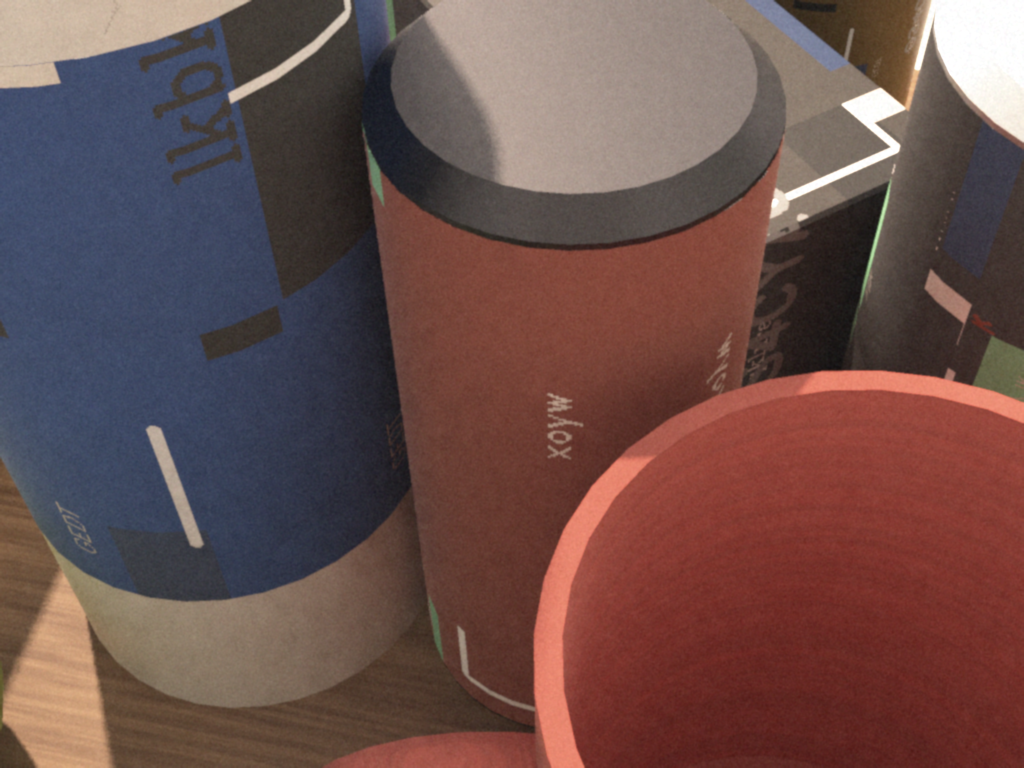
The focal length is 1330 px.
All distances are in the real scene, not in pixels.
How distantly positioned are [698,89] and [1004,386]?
7.9 centimetres

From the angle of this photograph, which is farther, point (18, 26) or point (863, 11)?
point (863, 11)

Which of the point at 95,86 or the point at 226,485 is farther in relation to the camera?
the point at 226,485

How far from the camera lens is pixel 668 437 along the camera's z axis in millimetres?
157

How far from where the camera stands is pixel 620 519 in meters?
0.157

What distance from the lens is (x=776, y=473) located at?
0.173m

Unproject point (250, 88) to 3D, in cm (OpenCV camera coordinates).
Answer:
(-3.0, -3.4, 15.4)

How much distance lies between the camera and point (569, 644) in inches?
6.10

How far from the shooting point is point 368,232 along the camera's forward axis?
0.188 meters

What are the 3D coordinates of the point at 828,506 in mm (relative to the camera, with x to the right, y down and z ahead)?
(43, 17, 180)

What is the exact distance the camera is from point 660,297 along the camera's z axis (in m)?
0.159

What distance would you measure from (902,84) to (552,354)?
0.189 metres

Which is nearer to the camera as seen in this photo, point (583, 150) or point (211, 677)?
point (583, 150)

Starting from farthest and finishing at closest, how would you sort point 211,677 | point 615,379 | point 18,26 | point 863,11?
point 863,11 > point 211,677 > point 615,379 > point 18,26

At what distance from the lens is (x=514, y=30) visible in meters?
0.169

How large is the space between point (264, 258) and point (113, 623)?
0.100m

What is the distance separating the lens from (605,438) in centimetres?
17.8

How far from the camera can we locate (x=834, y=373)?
163mm

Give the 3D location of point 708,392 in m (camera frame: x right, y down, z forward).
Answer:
(0.027, 0.001, 0.181)

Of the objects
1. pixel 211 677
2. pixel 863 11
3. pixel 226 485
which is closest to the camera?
pixel 226 485

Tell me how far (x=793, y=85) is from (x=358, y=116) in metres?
0.117

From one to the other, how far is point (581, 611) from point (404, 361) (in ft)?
0.158

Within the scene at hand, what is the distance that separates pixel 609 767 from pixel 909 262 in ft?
0.310
